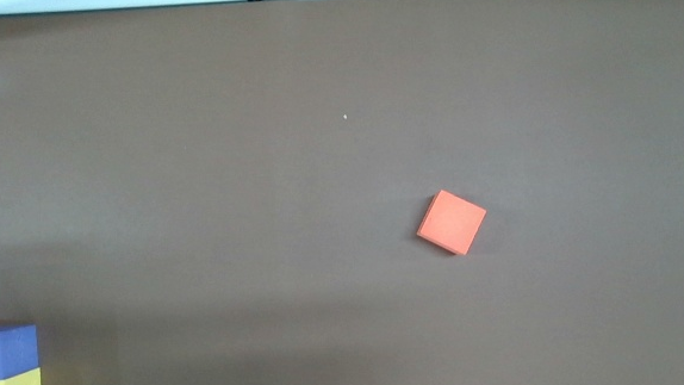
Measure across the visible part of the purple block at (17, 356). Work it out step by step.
Physical size: about 6.1 cm
Opposite edges: (17, 327), (17, 373)
Size in the image = 373 - 327 = 46 px
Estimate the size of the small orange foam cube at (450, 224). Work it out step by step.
Physical size: about 6.4 cm
Opposite edges: (439, 246), (463, 199)
Size in the image = sqrt((463 - 439)^2 + (246 - 199)^2) = 53 px
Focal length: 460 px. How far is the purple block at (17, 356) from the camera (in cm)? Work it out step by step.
Depth = focal length * physical size / size in the image = 460 * 6.1 / 46 = 61.0 cm
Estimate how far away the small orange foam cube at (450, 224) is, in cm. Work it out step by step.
Depth = focal length * physical size / size in the image = 460 * 6.4 / 53 = 55.5 cm
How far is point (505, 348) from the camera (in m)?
0.621
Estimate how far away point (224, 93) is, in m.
0.620
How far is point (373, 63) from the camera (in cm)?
61.7
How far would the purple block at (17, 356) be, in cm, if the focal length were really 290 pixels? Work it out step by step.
Depth = focal length * physical size / size in the image = 290 * 6.1 / 46 = 38.5 cm
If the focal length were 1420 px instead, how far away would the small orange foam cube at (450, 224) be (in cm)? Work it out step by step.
Depth = focal length * physical size / size in the image = 1420 * 6.4 / 53 = 171.5 cm
